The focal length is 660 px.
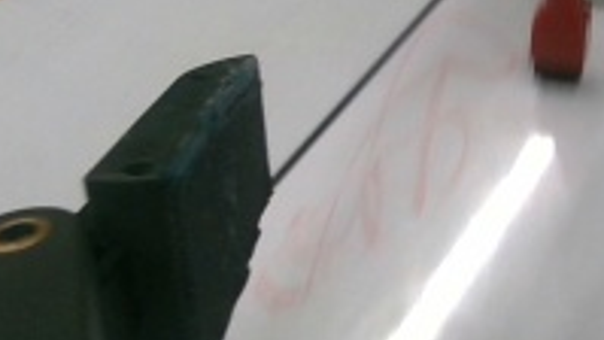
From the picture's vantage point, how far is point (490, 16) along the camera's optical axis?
0.230 m

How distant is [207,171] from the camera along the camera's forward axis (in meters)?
0.088

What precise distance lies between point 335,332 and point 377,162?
0.183 feet

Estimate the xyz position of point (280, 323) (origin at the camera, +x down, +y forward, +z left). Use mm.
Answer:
(40, 179, 5)

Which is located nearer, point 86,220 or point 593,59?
point 86,220

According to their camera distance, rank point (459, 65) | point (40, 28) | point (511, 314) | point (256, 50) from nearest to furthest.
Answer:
point (511, 314) < point (459, 65) < point (256, 50) < point (40, 28)

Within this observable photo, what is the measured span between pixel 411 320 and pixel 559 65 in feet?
0.293

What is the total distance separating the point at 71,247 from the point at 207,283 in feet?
0.059

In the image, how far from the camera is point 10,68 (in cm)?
30.1

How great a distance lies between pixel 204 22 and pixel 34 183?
0.090m

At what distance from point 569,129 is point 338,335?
0.090m

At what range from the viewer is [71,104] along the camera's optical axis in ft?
0.894

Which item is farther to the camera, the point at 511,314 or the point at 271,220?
the point at 271,220

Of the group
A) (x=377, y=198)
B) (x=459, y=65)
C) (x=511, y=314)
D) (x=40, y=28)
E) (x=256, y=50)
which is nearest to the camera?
(x=511, y=314)

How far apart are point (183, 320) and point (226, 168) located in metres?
0.021

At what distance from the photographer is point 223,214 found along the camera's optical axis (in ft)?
0.309

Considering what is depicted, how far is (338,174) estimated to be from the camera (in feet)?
0.671

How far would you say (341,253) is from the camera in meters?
0.187

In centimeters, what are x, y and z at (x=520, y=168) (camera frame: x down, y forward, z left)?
(0.0, 18.5, -6.4)

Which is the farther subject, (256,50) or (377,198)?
(256,50)

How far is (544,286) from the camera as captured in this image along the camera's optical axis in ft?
0.527

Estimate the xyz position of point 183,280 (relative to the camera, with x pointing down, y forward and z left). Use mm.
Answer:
(13, 83, 14)

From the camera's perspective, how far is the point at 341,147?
21.1 cm
